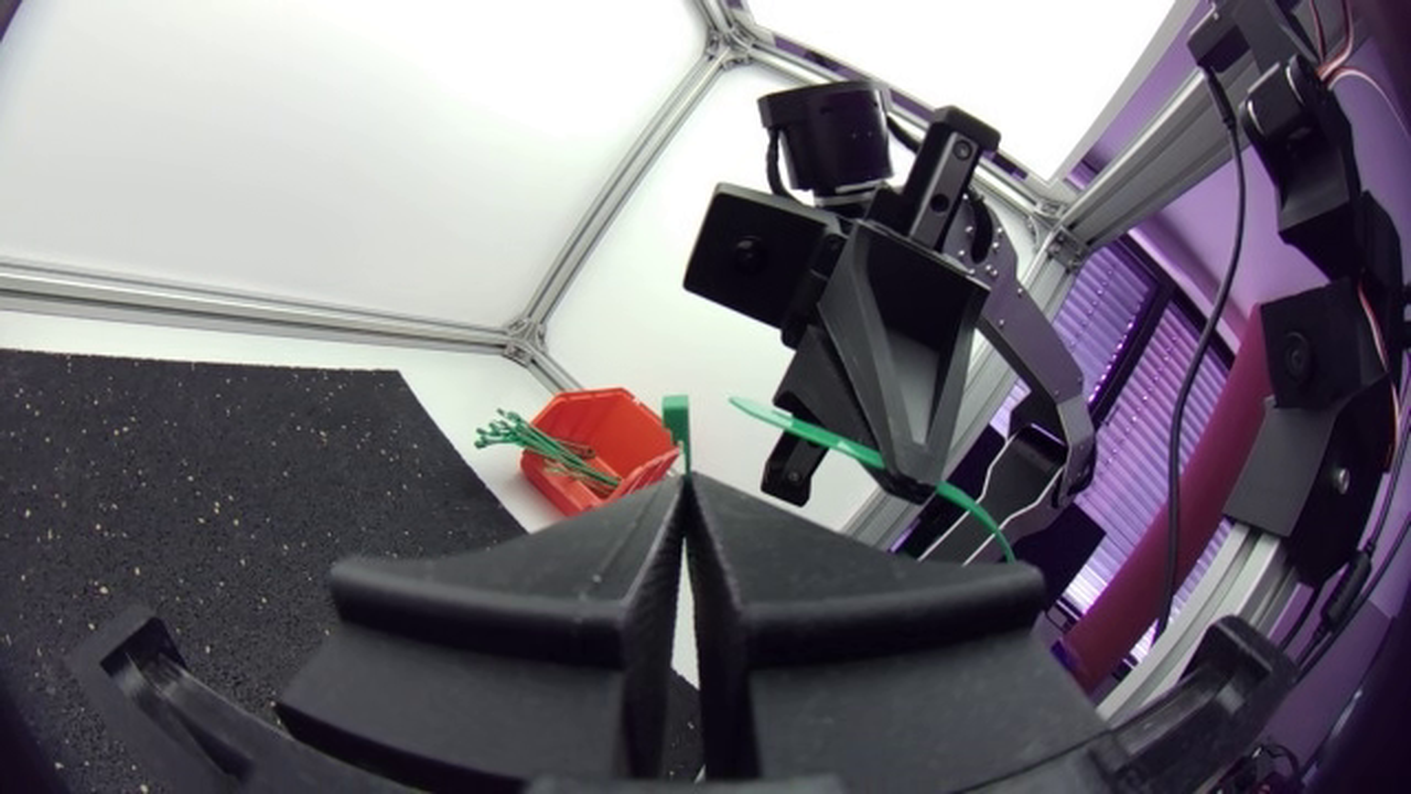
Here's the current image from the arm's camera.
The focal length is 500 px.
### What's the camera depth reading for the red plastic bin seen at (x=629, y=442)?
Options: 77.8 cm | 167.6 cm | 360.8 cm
77.8 cm

